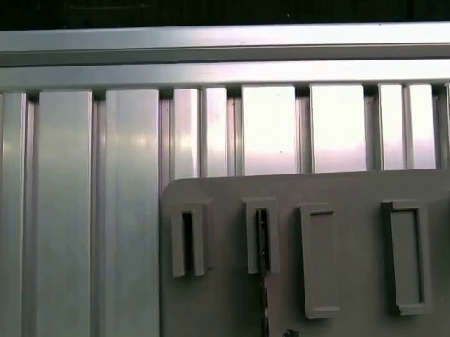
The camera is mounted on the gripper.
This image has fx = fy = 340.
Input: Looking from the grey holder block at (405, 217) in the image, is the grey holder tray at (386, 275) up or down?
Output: down
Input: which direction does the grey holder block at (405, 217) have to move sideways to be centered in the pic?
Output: left
